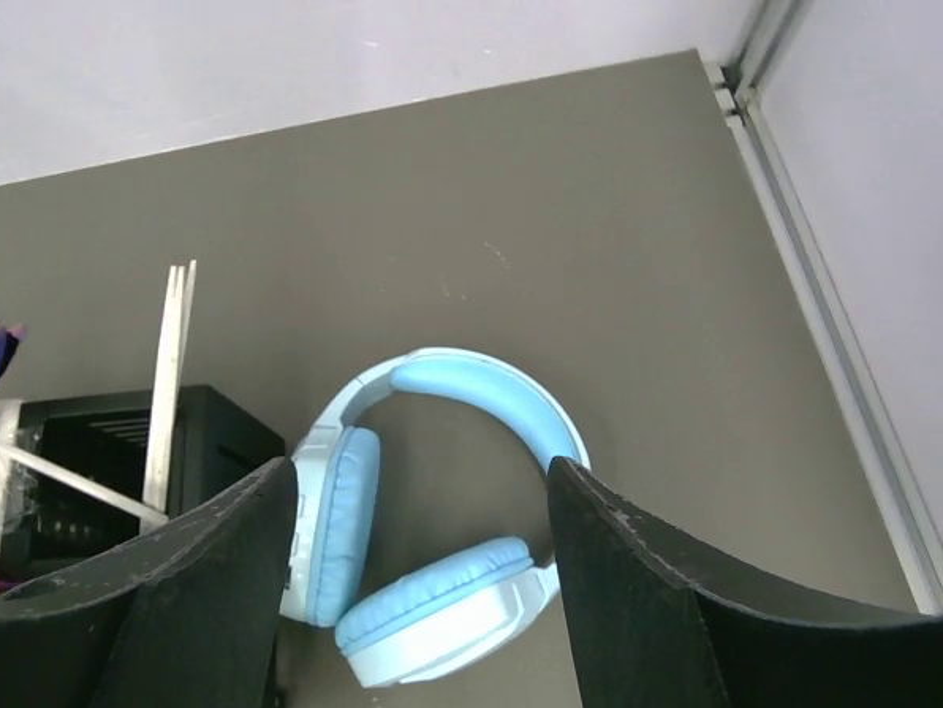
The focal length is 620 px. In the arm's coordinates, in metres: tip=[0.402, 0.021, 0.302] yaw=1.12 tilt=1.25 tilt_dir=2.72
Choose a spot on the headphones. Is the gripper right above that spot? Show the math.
Headphones: at (459, 609)
Going straight down, the gripper lands at: (460, 557)
Error right in the image: about -0.001 m
Error up in the image: about -0.026 m
Image right, in the arm's axes = (cos(yaw), sin(yaw)) = (cos(1.12), sin(1.12)) = (0.436, 0.900)
Image up, in the arm's axes = (-sin(yaw), cos(yaw)) = (-0.900, 0.436)
Move = error right * image right + error up * image up = -0.001 * (0.436, 0.900) + (-0.026) * (-0.900, 0.436) = (0.023, -0.012) m
New position = tip + move = (0.402, 0.021) + (0.023, -0.012) = (0.425, 0.009) m
Length of the move = sqrt(0.023^2 + (-0.012)^2) = 0.026 m
Lined up (within 0.02 m)? 0.026 >= 0.02, so no
